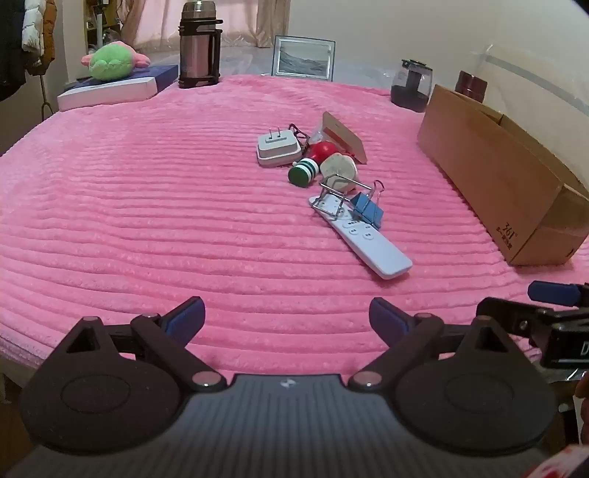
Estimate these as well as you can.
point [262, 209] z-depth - 12.3 in
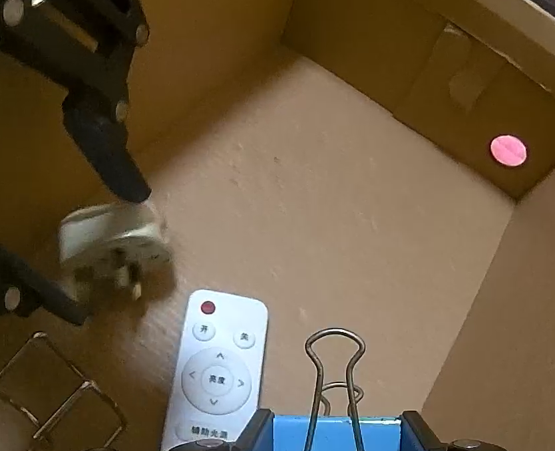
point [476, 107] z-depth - 11.4 in
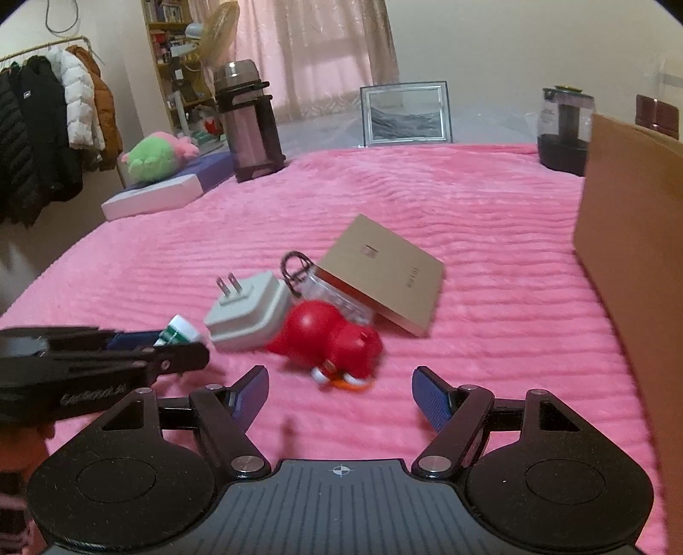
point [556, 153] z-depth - 16.9 in
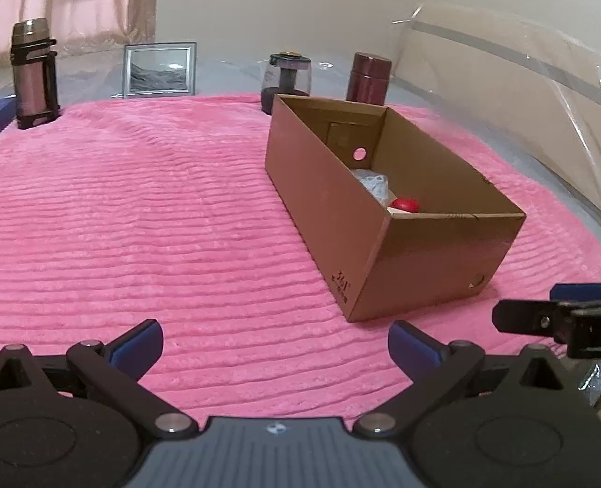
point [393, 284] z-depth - 12.9 in
